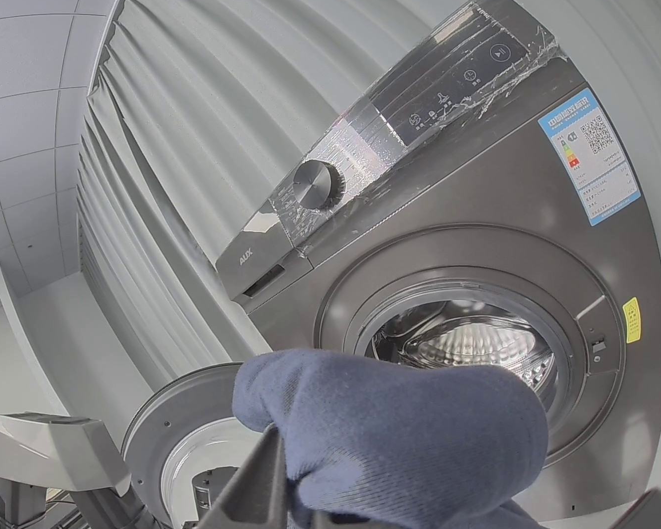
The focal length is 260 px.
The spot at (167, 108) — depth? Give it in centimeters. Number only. 106.5
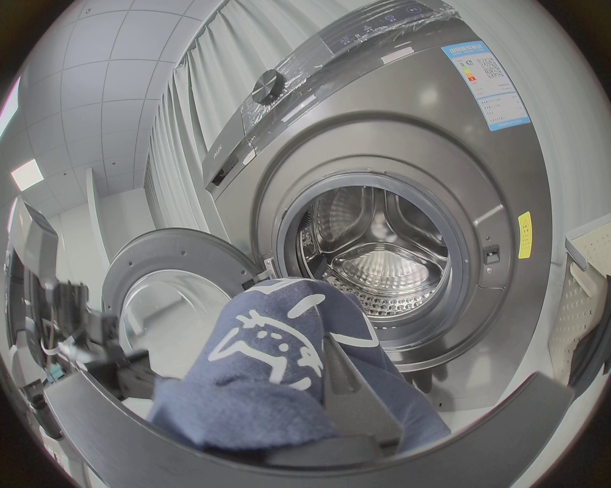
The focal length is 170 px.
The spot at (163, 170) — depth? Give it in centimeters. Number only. 148.1
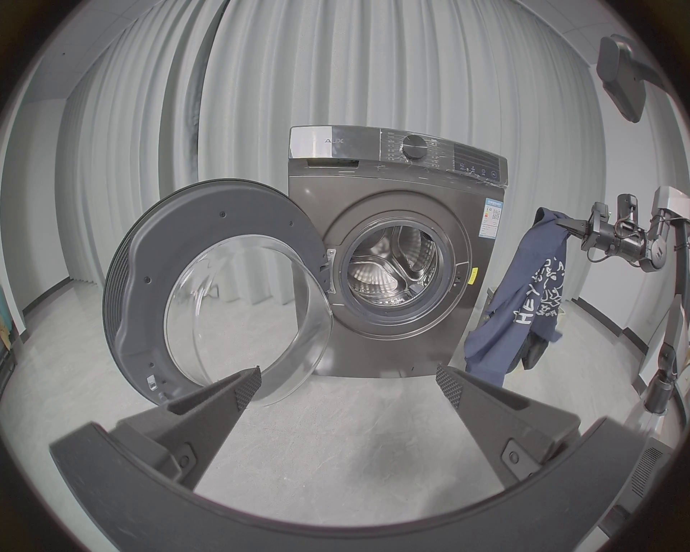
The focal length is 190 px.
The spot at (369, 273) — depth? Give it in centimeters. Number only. 83.3
